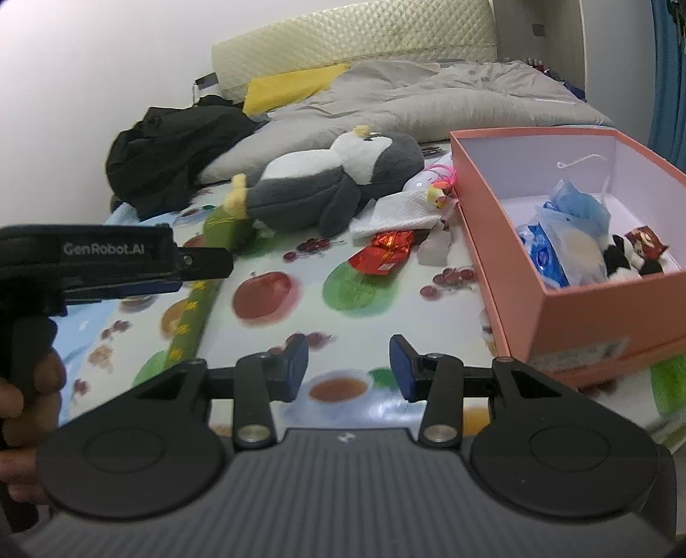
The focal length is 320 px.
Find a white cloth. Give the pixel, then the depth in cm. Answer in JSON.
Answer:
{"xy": [397, 213], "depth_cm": 44.2}

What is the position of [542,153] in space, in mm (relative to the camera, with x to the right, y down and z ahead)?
(301, -174, 402)

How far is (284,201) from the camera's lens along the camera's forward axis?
43.2 cm

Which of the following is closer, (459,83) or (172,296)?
(172,296)

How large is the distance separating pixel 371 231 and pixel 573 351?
30.5 cm

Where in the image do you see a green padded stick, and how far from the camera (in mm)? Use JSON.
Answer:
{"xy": [193, 309], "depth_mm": 360}

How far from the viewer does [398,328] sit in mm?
314

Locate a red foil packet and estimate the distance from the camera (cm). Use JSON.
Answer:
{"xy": [384, 256], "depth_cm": 39.6}

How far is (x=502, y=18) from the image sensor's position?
1.387 meters

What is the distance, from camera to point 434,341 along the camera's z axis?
29.3 centimetres

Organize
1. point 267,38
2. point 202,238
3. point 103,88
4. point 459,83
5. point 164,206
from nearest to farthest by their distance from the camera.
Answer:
point 202,238 → point 164,206 → point 459,83 → point 103,88 → point 267,38

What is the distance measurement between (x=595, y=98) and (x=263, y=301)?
2127mm

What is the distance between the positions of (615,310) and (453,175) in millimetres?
315

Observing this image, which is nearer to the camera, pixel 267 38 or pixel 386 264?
pixel 386 264

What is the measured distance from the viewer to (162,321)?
398mm

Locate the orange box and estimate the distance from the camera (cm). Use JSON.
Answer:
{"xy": [600, 318], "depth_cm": 15.1}

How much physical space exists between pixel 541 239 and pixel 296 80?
1788mm

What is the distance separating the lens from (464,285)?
0.342 metres

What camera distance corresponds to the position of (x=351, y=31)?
5.080 feet

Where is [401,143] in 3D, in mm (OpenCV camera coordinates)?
(87, -196, 474)

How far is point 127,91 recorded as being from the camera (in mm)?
1410
